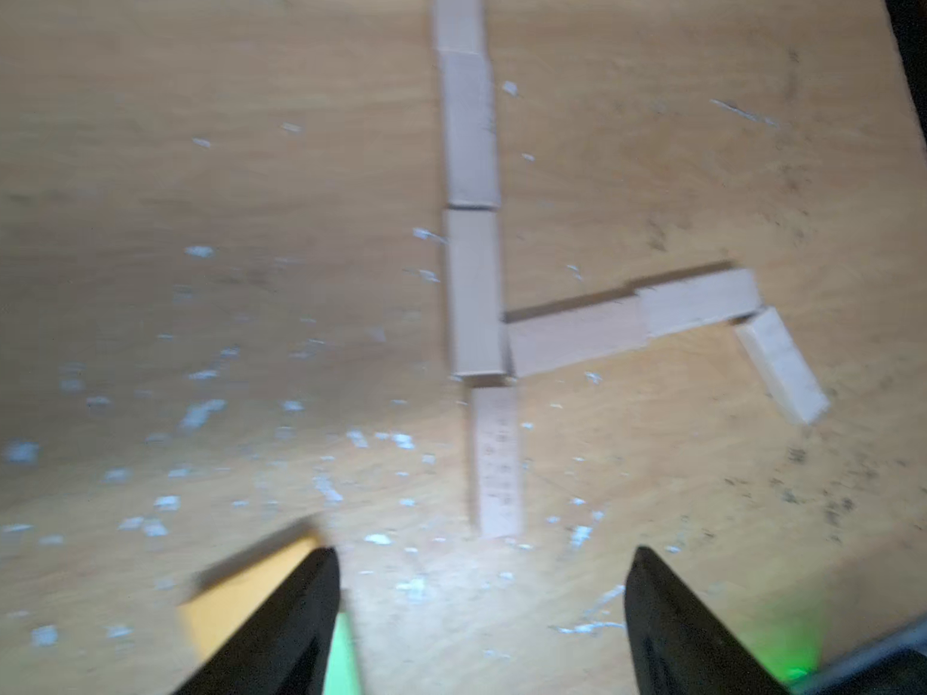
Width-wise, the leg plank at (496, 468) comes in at 2.7 centimeters.
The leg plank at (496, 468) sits 21.8 centimeters from the camera.
